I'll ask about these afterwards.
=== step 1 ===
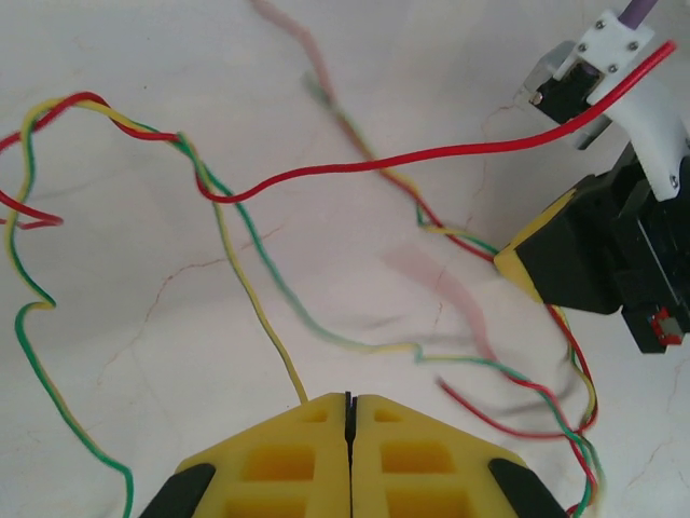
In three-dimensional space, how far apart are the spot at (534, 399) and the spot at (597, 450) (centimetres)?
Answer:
4.7 centimeters
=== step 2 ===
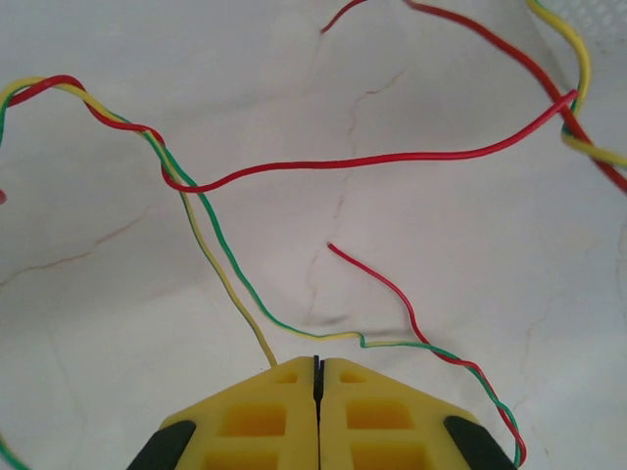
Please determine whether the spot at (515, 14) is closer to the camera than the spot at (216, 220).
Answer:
No
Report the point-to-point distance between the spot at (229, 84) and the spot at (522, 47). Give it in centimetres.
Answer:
29.4 centimeters
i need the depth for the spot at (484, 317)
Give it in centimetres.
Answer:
26.6 centimeters
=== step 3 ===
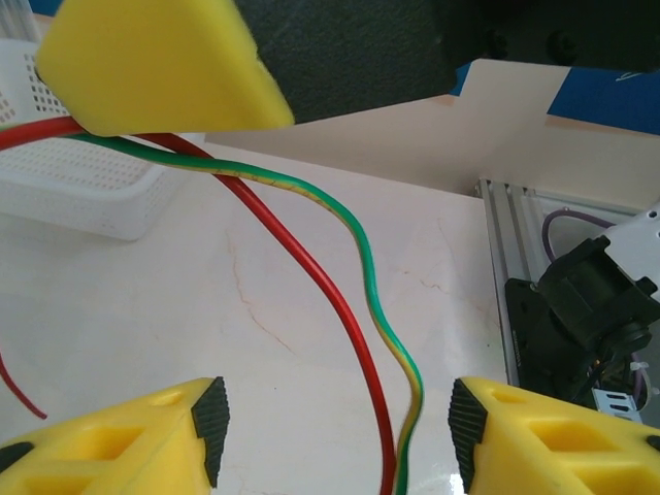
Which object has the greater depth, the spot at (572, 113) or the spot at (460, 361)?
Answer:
The spot at (572, 113)
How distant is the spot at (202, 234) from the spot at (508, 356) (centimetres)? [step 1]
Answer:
19.5 centimeters
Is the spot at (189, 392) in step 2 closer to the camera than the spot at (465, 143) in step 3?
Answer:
Yes
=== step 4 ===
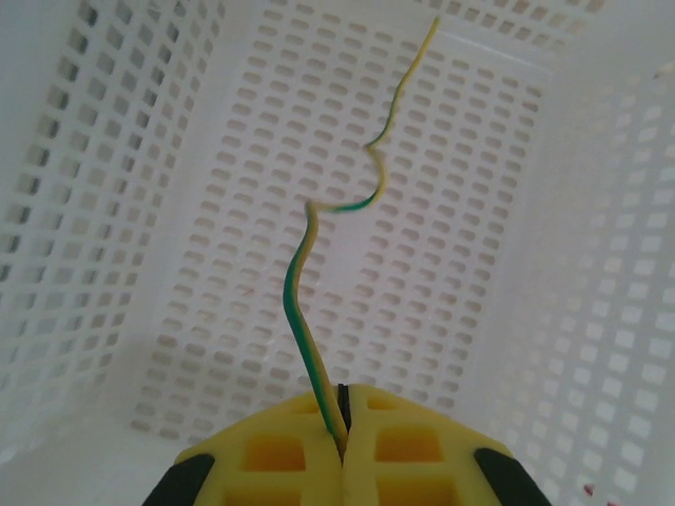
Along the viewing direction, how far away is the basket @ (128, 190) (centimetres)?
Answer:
19.0 centimeters
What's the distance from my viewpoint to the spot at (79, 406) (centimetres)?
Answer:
19.7 centimeters
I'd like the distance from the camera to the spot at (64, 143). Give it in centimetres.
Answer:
14.9 centimeters
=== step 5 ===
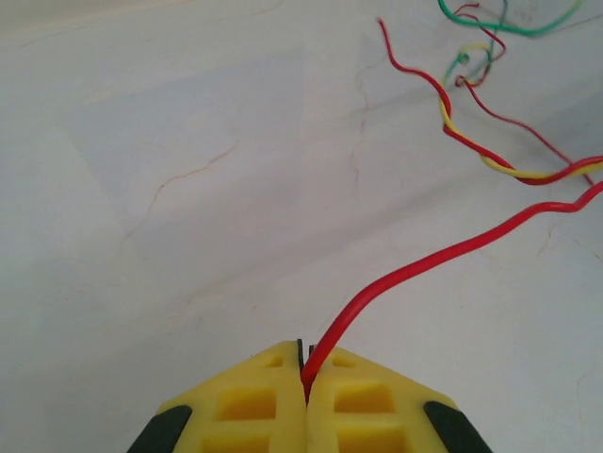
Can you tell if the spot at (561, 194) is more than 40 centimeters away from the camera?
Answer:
No
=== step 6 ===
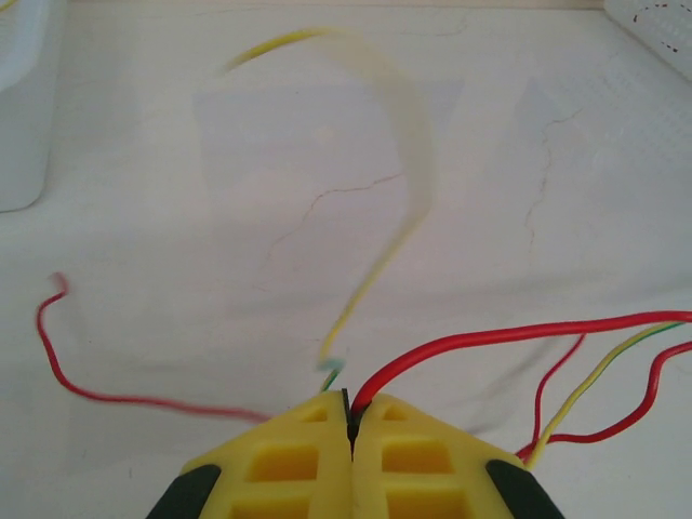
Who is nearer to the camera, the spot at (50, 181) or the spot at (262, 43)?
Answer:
The spot at (50, 181)
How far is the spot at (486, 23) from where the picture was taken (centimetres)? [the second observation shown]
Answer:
36.0 centimeters
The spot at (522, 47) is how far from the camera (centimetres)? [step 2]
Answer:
36.8 centimeters
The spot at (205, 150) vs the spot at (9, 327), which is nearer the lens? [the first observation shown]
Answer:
The spot at (9, 327)
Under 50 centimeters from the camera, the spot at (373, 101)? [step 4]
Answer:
Yes
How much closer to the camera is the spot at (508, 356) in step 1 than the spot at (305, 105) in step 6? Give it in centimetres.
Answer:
11.0 centimeters
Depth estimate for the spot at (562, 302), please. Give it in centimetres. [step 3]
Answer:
34.3 centimeters
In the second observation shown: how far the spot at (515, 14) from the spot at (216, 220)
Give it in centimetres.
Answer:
36.8 centimeters
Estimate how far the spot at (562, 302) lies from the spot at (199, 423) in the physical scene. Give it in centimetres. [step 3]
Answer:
34.6 centimeters
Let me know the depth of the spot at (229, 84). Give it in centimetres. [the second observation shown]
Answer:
25.3 centimeters
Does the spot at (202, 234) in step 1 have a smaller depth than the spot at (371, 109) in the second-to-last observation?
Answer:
Yes
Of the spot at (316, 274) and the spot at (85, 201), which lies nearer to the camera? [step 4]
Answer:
The spot at (85, 201)
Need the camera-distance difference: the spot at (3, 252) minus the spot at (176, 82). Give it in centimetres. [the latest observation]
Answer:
-11.7 centimeters
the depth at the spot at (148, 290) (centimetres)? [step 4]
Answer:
21.5 centimeters
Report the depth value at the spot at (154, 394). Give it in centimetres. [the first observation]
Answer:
21.6 centimeters
